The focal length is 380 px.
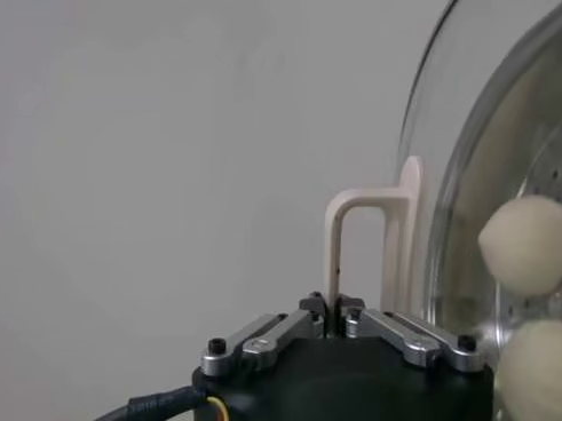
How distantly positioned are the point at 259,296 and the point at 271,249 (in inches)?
2.96

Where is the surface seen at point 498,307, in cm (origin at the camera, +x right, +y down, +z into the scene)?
(19.4, 8.6, 31.8)

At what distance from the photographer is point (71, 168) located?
0.55 metres

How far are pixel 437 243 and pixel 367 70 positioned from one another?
25.2 centimetres

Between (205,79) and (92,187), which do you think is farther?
(92,187)

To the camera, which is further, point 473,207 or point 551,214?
point 473,207

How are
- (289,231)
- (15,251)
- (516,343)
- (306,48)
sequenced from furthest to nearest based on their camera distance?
(15,251)
(289,231)
(306,48)
(516,343)

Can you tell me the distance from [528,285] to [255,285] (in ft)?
1.19

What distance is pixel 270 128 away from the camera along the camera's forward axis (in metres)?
0.50

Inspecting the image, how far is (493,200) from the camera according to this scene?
0.32m

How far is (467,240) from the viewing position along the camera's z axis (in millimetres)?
331

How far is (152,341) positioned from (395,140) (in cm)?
46.7

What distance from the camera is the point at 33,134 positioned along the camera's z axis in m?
0.55

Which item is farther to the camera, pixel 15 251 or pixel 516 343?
pixel 15 251

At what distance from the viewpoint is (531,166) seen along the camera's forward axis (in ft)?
0.96

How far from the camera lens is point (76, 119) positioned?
1.770ft

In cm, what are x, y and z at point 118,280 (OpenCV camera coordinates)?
(-24.1, 10.5, 57.8)

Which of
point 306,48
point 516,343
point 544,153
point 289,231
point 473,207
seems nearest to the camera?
point 516,343

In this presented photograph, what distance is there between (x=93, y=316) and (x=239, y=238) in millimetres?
265

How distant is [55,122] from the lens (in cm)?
54.4

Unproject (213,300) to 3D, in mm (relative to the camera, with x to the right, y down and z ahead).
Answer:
(-99, 133, 565)

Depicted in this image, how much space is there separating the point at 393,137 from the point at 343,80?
98 mm

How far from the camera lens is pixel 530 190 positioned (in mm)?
297
